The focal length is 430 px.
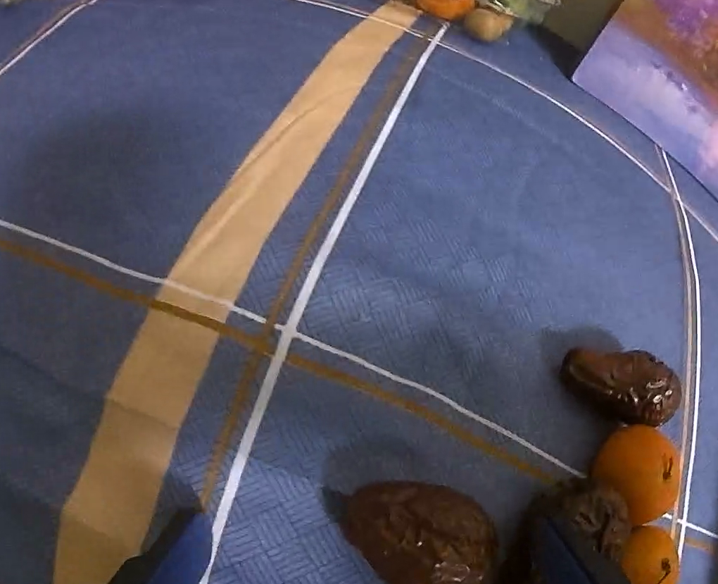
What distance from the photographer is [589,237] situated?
197 mm

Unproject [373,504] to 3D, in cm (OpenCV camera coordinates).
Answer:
(0.4, 5.6, 10.4)

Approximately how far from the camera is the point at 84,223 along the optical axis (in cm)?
13.7

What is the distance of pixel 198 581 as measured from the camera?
0.089 m

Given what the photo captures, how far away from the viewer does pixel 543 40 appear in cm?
31.5

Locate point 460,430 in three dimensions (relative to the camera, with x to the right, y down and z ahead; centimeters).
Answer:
(3.4, 4.5, 13.5)

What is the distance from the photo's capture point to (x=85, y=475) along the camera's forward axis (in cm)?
10.1

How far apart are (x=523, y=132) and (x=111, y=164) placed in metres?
0.205

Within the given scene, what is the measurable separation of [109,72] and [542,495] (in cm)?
27.6

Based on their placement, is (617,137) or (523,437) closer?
(523,437)

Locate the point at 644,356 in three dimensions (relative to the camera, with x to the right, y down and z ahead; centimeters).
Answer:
(11.4, 2.0, 14.5)

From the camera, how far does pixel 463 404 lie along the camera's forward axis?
140 millimetres

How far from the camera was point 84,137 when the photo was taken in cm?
15.6

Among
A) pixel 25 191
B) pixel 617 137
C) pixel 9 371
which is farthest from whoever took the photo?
pixel 617 137

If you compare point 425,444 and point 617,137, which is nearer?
point 425,444

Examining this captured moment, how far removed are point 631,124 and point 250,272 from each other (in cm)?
32.6

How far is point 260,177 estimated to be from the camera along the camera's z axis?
16.2 cm

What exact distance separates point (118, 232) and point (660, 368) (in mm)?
213

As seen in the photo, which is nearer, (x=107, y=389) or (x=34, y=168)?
(x=107, y=389)

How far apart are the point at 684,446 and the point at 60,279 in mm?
281

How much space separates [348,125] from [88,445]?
0.162 m

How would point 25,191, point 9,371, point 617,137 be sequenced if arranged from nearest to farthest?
point 9,371 → point 25,191 → point 617,137

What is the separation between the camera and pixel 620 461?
0.125 m
